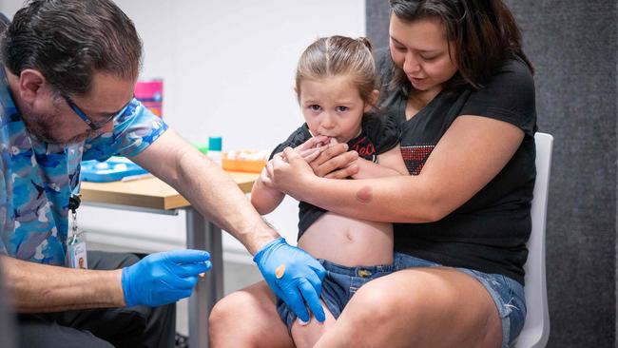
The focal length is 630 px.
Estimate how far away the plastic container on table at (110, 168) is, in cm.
191.0
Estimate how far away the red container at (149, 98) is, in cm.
236.1
